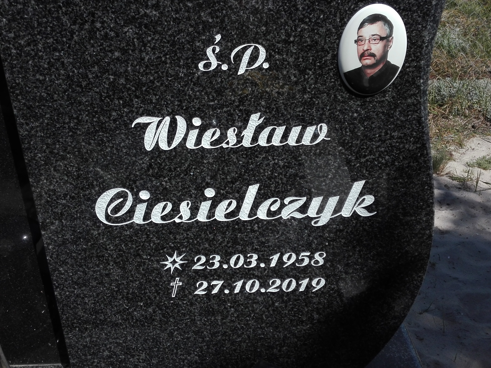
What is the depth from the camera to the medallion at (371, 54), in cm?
63.2
